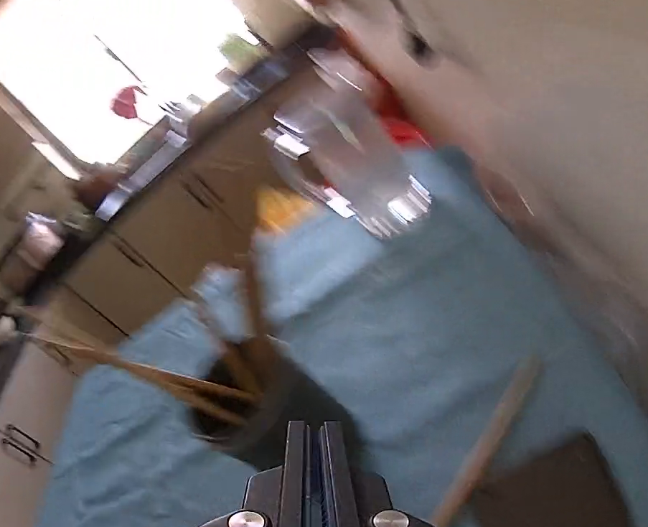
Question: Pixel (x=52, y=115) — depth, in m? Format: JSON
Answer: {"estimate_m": 1.827}

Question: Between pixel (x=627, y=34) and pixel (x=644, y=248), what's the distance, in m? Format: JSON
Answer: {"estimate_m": 0.210}

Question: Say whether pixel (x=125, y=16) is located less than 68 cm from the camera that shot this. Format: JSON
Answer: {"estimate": false}

